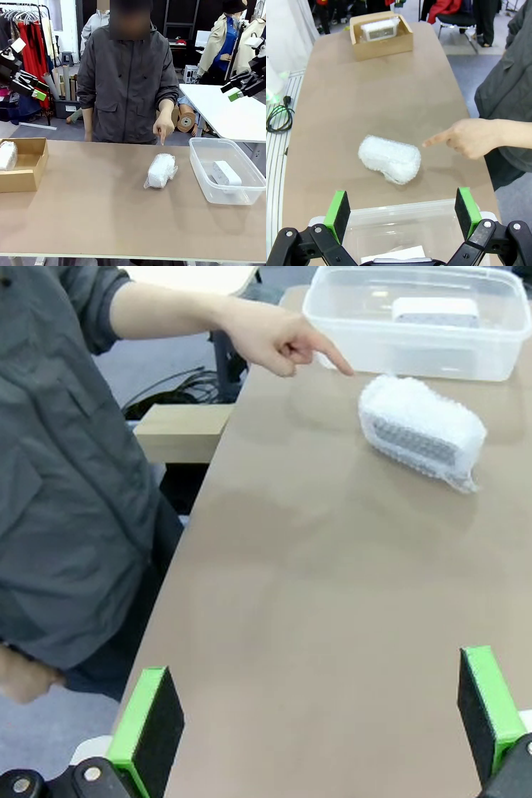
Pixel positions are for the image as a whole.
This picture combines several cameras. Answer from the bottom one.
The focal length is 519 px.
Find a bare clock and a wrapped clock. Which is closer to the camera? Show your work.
Bare clock: pixel (435, 310), depth ~ 72.7 cm
Wrapped clock: pixel (422, 430), depth ~ 57.3 cm
Compare the depths: 57.3 < 72.7
Closer: wrapped clock
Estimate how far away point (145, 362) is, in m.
2.463
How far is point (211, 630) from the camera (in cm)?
52.7
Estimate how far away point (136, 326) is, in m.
0.585
